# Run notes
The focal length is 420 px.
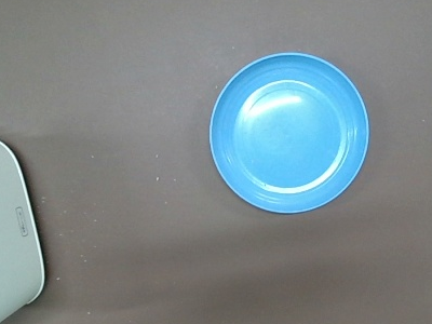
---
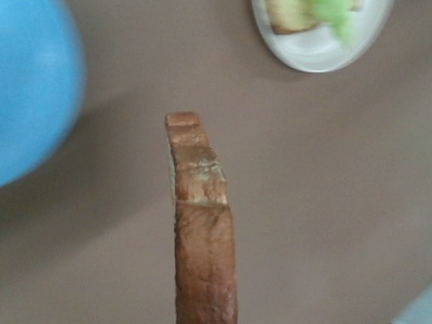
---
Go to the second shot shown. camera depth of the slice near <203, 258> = 0.120 metres
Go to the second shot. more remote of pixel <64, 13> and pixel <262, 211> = pixel <262, 211>
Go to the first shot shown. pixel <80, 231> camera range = 0.570 metres
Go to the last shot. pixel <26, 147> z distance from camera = 0.362 metres
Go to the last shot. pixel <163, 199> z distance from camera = 0.468 metres
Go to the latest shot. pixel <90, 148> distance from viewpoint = 0.406 metres
